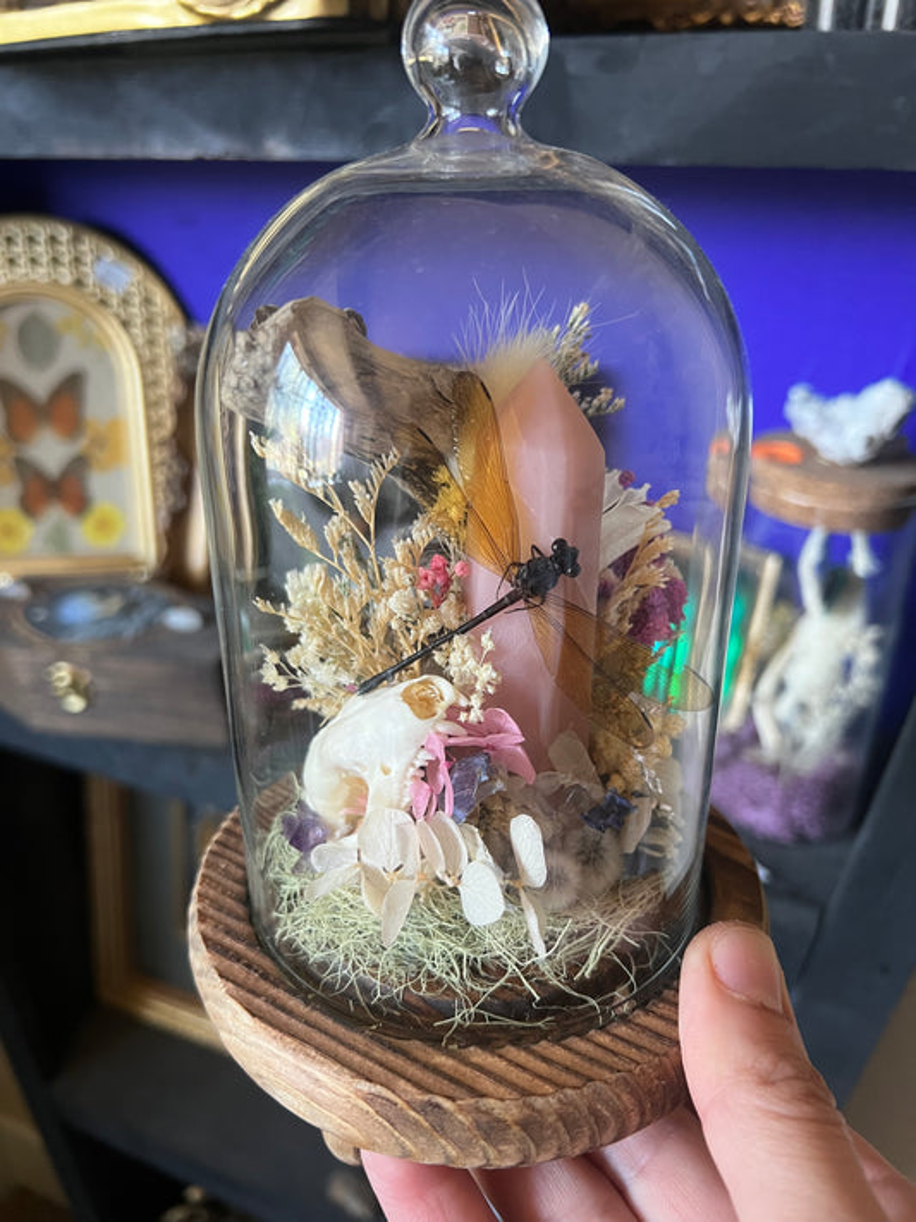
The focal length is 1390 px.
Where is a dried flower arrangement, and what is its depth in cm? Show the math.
Location: (427, 717)
Edges: (473, 320), (494, 1026)
Size in pixels = √((494 - 473)² + (1026 - 320)²) = 706 px
Real size ≈ 13.0 cm
Depth = focal length × real size / size in pixels = 1390 × 13.0 / 706 = 25.6 cm
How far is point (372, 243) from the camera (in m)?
0.261
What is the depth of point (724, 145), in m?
0.301
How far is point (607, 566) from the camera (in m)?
0.262
